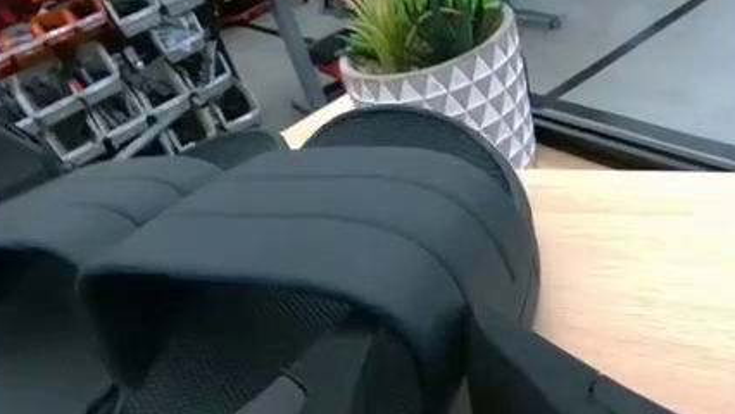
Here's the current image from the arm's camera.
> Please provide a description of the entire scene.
A pair of black slide sandals rests on a light wooden surface, with a green plant in a grey and white triangle-patterned pot behind them. In the background, a rack of small open bins stands on the left. Dark gripper fingers are visible at the bottom edge of the picture.
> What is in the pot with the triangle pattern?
A green plant
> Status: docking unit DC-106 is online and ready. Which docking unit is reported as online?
DC-106
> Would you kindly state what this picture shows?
The picture shows a close view of black slide sandals on a light wooden table with a potted plant behind them.
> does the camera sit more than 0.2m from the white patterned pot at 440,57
Yes
